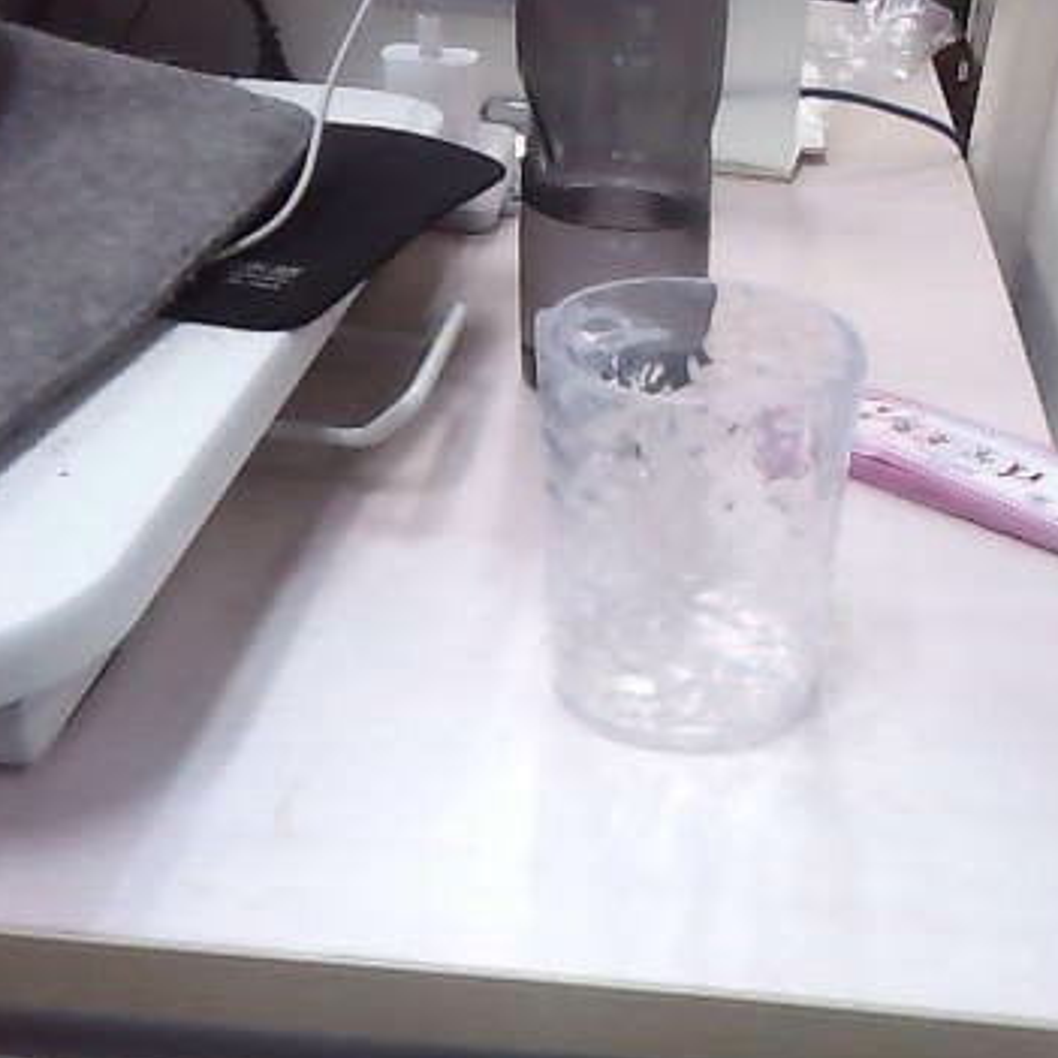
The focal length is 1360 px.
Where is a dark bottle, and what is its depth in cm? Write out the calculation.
Pixel: (622, 107)
Edge pixels: (522, 176), (709, 176)
Span in pixels = 709 - 522 = 187 px
Real span: about 6.8 cm
Depth = focal length * real span / span in pixels = 1360 * 6.8 / 187 = 49.5 cm
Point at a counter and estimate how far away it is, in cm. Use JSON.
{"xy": [441, 878], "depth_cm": 31.5}
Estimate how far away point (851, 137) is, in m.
0.871
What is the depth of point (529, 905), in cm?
31.1
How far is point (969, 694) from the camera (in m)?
0.385
